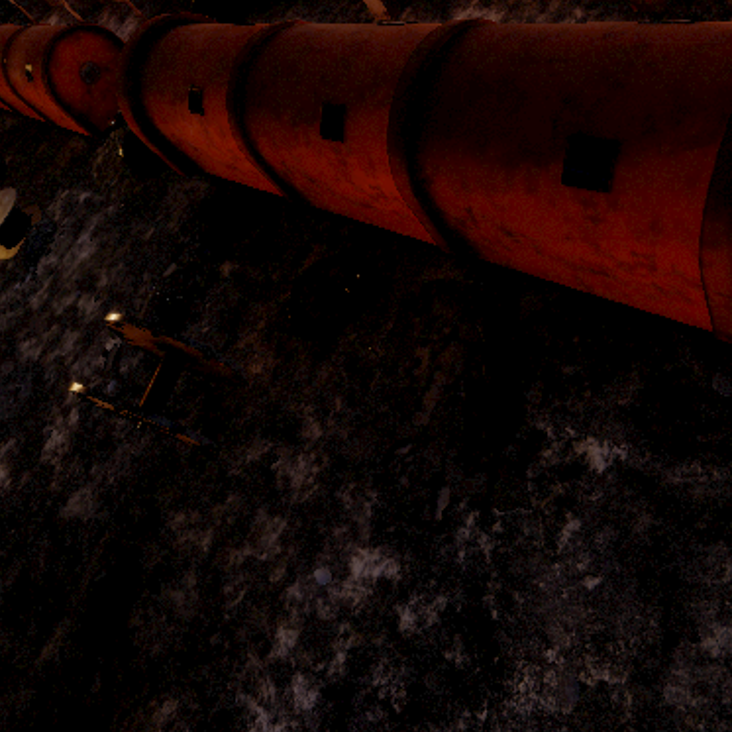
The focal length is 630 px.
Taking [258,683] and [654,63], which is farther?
[258,683]

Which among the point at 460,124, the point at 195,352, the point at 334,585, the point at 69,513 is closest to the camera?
the point at 460,124

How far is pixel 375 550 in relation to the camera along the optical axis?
21.7 feet

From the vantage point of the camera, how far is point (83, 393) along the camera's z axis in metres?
6.77

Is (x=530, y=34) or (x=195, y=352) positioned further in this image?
(x=195, y=352)

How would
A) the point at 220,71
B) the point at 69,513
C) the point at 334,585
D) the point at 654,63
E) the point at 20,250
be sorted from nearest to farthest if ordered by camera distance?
1. the point at 654,63
2. the point at 334,585
3. the point at 220,71
4. the point at 69,513
5. the point at 20,250

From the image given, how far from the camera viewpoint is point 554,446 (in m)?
6.17

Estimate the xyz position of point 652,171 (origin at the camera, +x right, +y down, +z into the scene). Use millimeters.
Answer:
(2063, -1440, 4608)

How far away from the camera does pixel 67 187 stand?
45.2ft

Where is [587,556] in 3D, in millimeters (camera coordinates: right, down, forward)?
(1807, 1525, 5708)

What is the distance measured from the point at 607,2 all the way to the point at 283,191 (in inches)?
195

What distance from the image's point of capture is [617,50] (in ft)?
15.9

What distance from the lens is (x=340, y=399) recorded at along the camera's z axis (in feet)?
24.8

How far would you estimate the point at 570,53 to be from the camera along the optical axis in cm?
504

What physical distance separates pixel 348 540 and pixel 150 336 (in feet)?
10.7

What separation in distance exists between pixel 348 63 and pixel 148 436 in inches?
223

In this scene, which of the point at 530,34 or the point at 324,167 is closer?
the point at 530,34

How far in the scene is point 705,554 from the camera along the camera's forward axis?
533cm

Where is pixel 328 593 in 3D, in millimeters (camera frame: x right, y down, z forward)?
(-415, 2206, 6643)

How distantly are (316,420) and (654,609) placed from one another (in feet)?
12.4

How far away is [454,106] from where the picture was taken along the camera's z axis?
561cm

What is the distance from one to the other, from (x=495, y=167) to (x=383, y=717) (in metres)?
4.89

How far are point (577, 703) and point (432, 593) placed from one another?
4.53 feet
